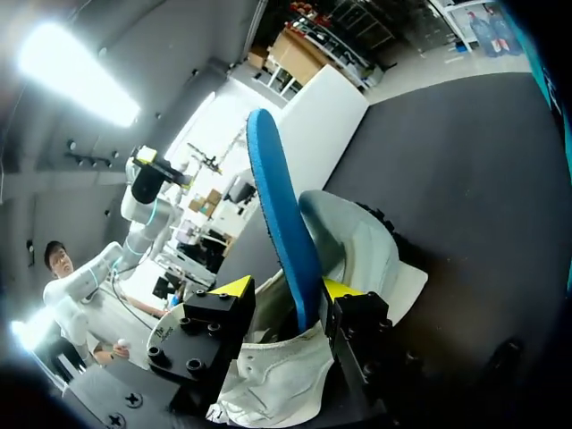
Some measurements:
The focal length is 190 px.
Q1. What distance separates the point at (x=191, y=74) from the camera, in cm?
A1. About 344.8 centimeters.

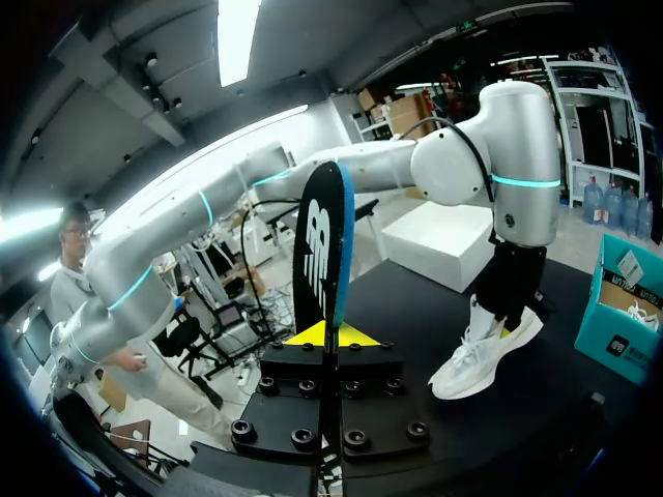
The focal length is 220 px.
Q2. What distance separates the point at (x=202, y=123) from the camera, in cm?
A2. About 361.4 centimeters.

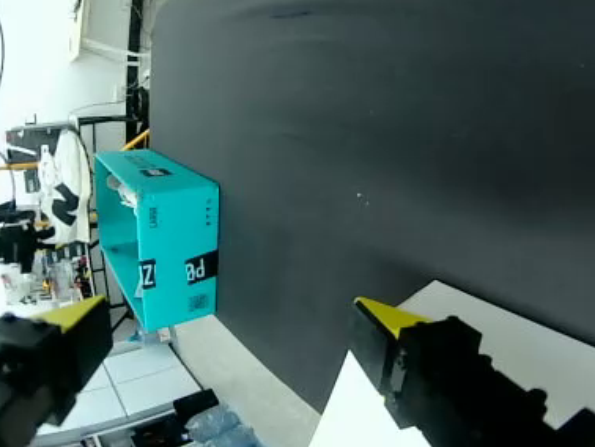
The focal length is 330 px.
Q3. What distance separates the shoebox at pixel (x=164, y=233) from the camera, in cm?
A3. About 53.1 centimeters.

